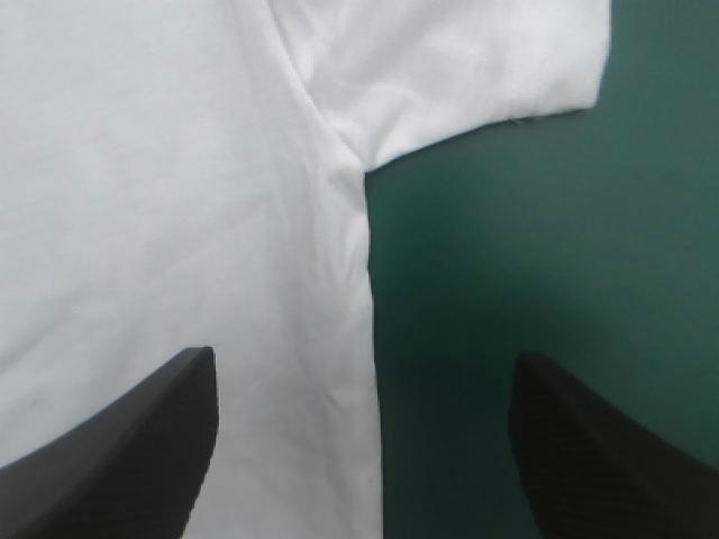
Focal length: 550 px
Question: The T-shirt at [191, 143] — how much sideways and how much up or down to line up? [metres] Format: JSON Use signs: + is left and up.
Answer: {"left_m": 0.049, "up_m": 0.044}

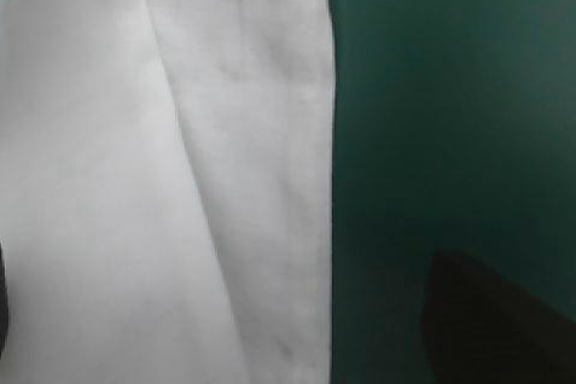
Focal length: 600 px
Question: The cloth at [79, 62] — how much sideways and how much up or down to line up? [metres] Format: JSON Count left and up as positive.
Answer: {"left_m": 0.034, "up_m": 0.036}

